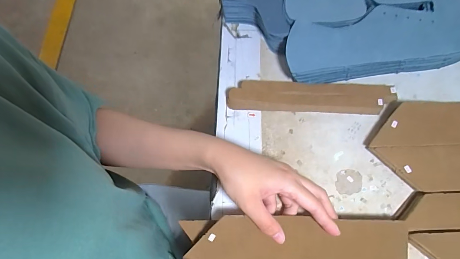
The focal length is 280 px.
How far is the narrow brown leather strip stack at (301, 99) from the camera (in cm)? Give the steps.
Edges: (227, 94), (395, 100)
True size ≈ 21.7 cm
Apparent size = √((395 - 227)² + (100 - 94)²) = 168 px
Depth = focal length · true size / apparent size = 280 · 21.7 / 168 = 36.2 cm
